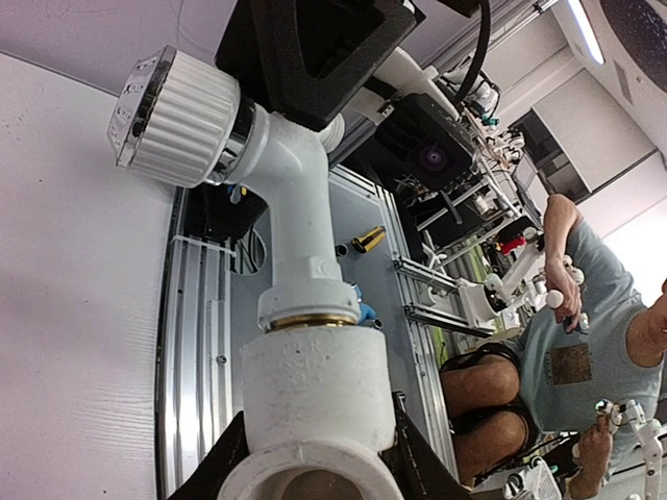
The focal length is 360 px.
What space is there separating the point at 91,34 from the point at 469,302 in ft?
3.462

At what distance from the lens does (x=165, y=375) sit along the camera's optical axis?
37.3cm

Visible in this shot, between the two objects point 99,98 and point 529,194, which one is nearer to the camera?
point 99,98

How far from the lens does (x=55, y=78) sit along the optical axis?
1.457 feet

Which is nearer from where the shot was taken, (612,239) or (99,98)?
(99,98)

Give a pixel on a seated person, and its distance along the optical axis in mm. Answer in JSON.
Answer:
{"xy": [563, 353], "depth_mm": 787}

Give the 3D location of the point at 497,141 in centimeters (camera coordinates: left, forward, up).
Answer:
(-134.5, 246.2, 79.7)

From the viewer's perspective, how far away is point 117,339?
36.1cm

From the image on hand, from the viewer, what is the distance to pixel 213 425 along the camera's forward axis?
1.238ft

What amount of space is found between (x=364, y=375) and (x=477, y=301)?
0.941 meters

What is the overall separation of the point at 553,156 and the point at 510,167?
3.074 meters

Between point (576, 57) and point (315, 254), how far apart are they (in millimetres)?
6224

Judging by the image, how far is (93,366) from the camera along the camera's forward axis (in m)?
0.326

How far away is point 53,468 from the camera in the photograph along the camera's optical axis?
0.237 metres

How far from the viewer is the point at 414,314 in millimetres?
756

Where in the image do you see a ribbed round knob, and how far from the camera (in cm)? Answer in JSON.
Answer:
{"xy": [178, 118], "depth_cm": 7.8}

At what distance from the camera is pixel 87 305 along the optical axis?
35.3 centimetres

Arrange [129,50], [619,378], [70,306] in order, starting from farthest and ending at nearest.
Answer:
[619,378] → [129,50] → [70,306]

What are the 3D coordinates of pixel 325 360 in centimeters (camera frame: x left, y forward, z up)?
(0.0, 6.9, -2.4)
